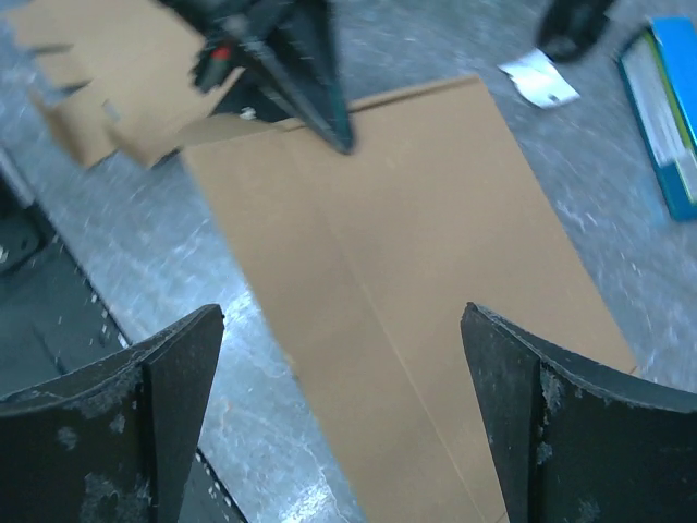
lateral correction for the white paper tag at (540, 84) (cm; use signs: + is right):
20.7
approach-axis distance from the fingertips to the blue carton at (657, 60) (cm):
31.3
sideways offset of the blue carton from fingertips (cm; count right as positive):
29.8
